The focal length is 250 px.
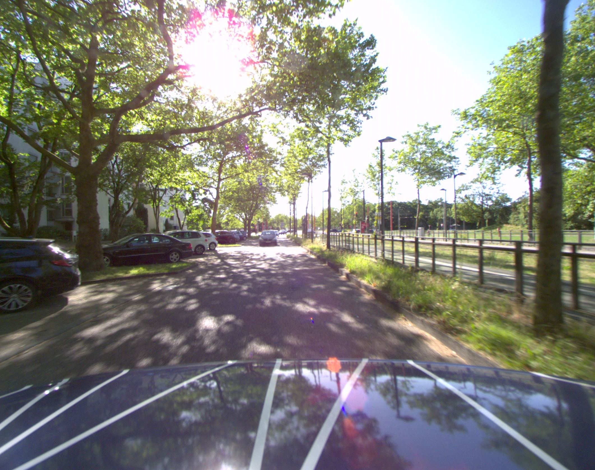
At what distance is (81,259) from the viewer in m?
7.64

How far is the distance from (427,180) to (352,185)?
24.9 metres

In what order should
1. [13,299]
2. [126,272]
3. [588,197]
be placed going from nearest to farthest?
[13,299] < [126,272] < [588,197]

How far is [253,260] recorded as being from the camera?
552 inches

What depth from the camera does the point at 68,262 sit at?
5.31 metres

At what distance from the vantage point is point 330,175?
15323 mm

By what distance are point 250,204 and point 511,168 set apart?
37.4 m

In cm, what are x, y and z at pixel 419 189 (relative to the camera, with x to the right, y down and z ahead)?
(1268, -477, 2778)

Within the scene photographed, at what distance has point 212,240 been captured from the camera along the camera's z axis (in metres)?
19.8

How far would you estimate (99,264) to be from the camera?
7976 mm

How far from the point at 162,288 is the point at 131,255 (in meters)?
4.10

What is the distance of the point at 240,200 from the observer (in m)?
43.0

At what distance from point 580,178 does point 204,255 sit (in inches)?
1526

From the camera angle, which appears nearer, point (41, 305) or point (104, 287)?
point (41, 305)

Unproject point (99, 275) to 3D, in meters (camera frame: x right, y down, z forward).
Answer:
(-6.45, 1.30, 7.84)

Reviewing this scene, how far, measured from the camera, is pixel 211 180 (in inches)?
1049

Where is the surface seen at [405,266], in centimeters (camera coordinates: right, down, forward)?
(361, 106, 894)

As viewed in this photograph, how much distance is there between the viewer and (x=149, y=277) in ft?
27.1

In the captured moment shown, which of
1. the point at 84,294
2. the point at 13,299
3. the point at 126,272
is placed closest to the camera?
the point at 13,299

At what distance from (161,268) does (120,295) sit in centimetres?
387

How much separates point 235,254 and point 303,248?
19.1 feet

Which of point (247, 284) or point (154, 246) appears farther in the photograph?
point (154, 246)

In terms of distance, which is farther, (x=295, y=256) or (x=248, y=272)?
(x=295, y=256)
